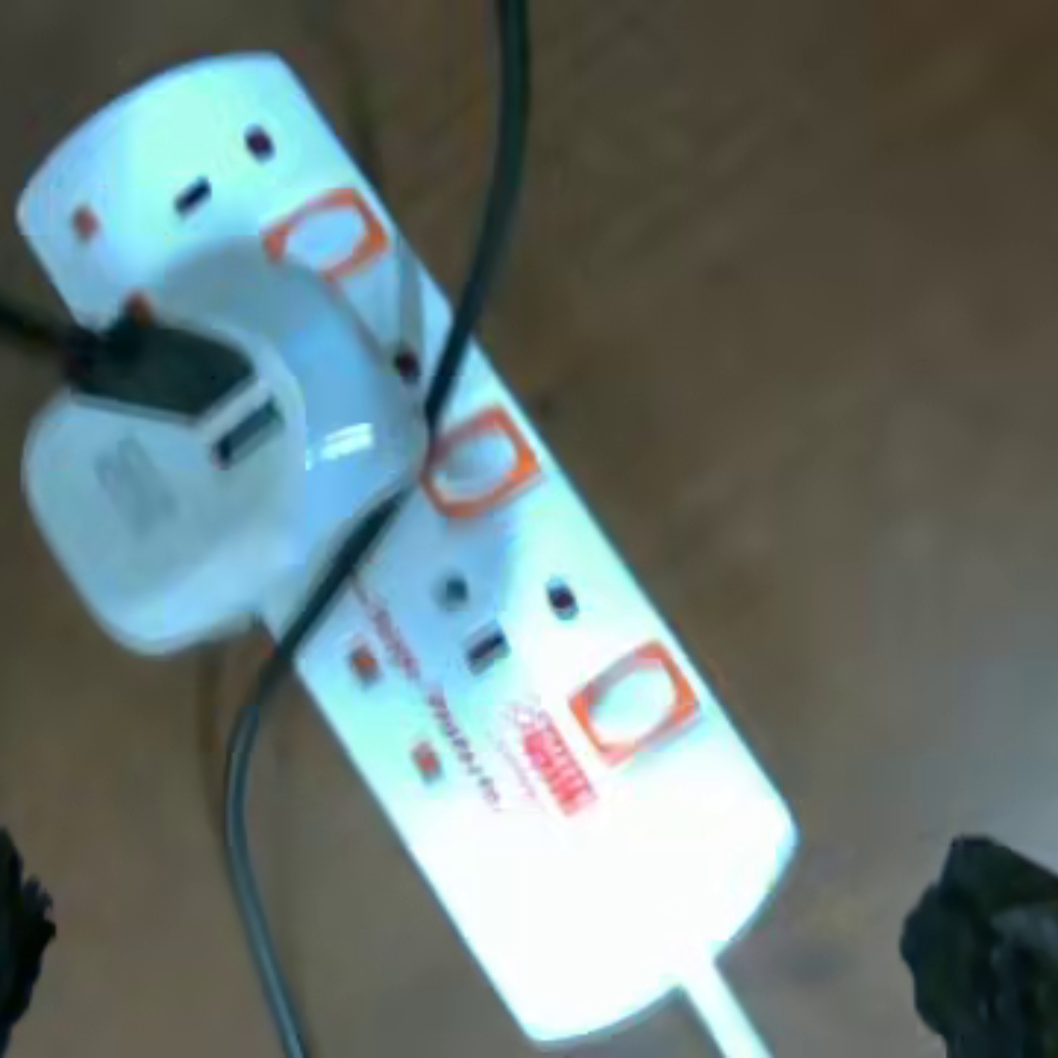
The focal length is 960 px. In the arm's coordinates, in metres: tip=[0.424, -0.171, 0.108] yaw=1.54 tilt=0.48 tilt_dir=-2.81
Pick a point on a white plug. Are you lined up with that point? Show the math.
White plug: at (186, 486)
Where the gripper would land: (571, 715)
Error right in the image ≈ -0.061 m
Error up in the image ≈ 0.042 m
Image right, in the arm's axes = (cos(yaw), sin(yaw)) = (cos(1.54), sin(1.54)) = (0.031, 1.000)
Image up, in the arm's axes = (-sin(yaw), cos(yaw)) = (-1.000, 0.031)
Move = error right × image right + error up × image up = -0.061 × (0.031, 1.000) + 0.042 × (-1.000, 0.031) = (-0.044, -0.060) m
New position = tip + move = (0.424, -0.171) + (-0.044, -0.060) = (0.380, -0.231) m
Distance to move = √((-0.044)² + (-0.060)²) = 0.074 m
Lined up (within 0.02 m)? 0.074 ≥ 0.02, so no
